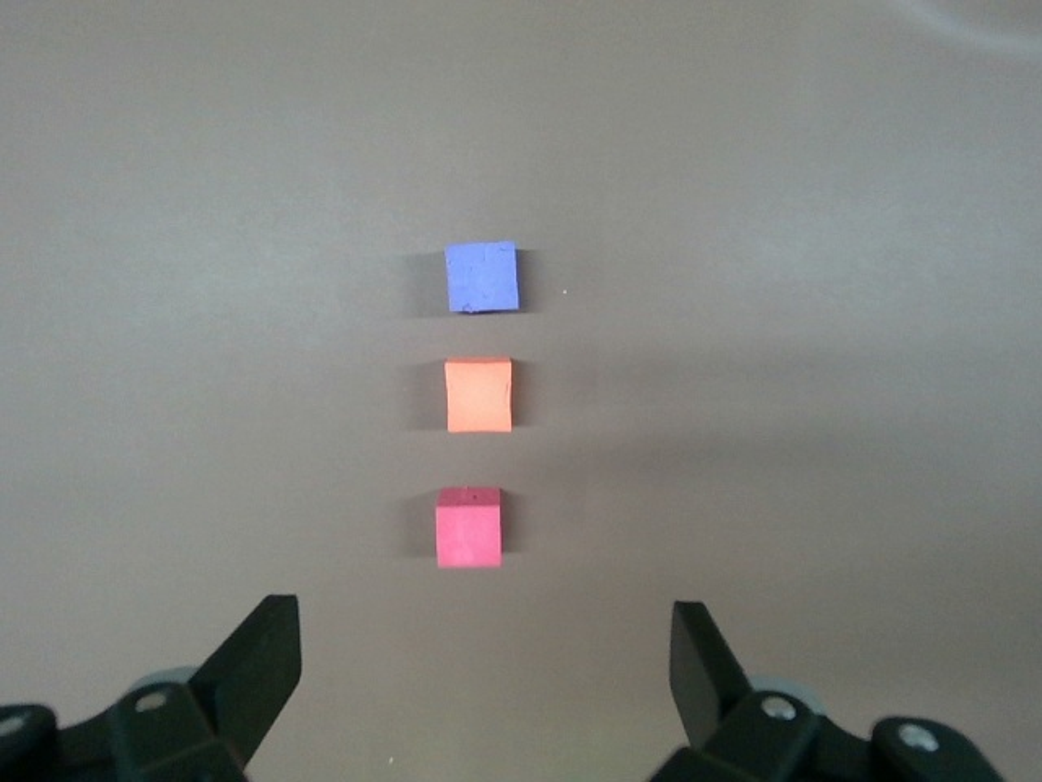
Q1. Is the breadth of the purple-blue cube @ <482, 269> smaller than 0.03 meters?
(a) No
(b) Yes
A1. (a)

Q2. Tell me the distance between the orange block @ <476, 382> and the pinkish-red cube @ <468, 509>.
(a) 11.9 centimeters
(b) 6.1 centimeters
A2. (a)

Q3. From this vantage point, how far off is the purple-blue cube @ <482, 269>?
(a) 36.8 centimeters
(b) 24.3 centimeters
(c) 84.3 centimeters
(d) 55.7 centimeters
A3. (d)

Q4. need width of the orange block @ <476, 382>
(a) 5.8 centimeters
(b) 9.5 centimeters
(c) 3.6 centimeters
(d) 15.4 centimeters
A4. (a)

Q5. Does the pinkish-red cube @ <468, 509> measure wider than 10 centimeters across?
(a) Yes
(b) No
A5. (b)

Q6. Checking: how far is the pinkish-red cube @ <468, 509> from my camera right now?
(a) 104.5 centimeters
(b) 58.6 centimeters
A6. (b)

